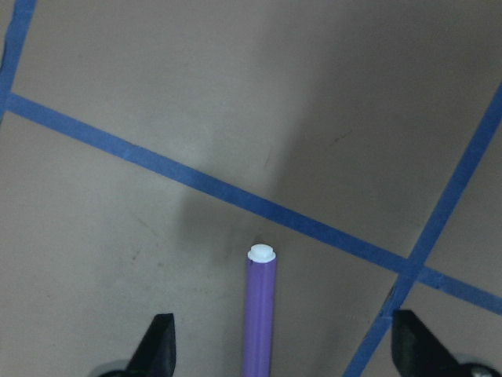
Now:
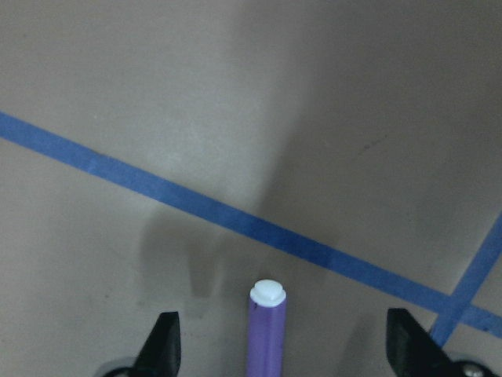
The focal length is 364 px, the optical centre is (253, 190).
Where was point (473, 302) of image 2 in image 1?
[426, 264]
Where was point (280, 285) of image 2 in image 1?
[271, 248]
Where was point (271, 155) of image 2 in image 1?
[264, 145]
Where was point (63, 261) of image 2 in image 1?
[101, 229]
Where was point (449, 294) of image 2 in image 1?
[407, 257]
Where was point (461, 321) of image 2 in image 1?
[417, 280]
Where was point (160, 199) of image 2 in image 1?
[178, 180]
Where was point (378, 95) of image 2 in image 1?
[344, 99]
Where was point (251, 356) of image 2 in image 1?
[248, 306]
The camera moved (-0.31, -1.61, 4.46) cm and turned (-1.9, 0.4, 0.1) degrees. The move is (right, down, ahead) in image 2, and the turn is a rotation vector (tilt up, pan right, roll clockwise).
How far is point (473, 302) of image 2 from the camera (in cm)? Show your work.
Match in image 1: (426, 264)
Lens distortion: small
Without the rotation = (426, 264) rotated by (1.9, -0.4, -0.1) degrees = (422, 251)
Parallax in x = 422 - 473 = -51 px
Pixels from centre = 422 - 253 = 169 px
Depth = (focal length * move right - pixels from centre * move ahead) / parallax = (364 * (-0.31) - 169 * 4.46) / (-51) = (-112.84 - 753.74) / (-51) = -866.58 / (-51) = 17.0 cm
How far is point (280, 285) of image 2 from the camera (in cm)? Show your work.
Match in image 1: (271, 248)
Lens distortion: small
Without the rotation = (271, 248) rotated by (1.9, -0.4, -0.1) degrees = (268, 236)
Parallax in y = 236 - 285 = -49 px
Pixels from centre = 236 - 190 = 46 px
Depth = (focal length * move down - pixels from centre * move ahead) / parallax = (364 * (-1.61) - 46 * 4.46) / (-49) = (-586.04 - 205.16) / (-49) = -791.2 / (-49) = 16.1 cm
